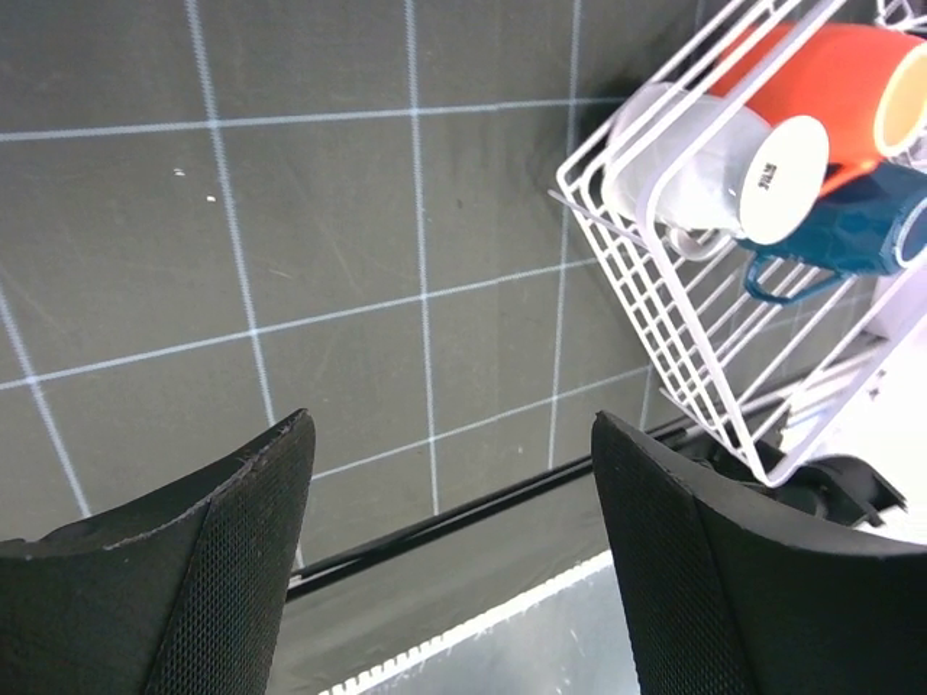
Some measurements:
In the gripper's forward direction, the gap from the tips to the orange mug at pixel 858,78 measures 23 centimeters.
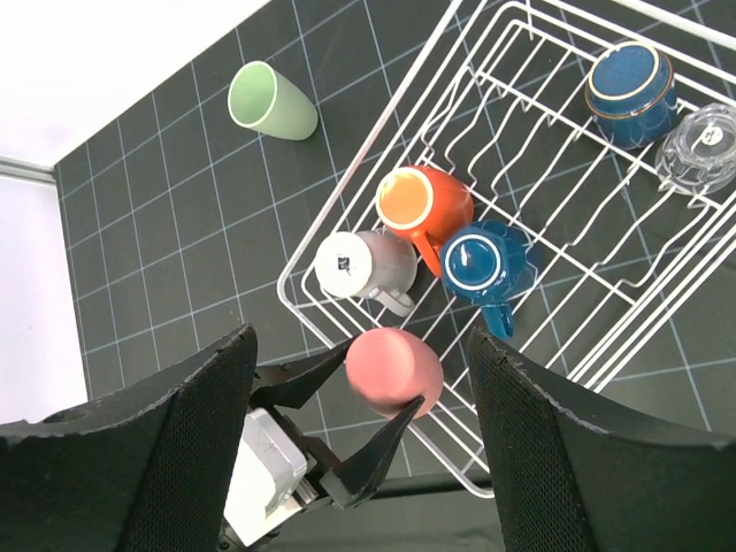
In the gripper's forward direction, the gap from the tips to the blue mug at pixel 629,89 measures 26 centimeters.
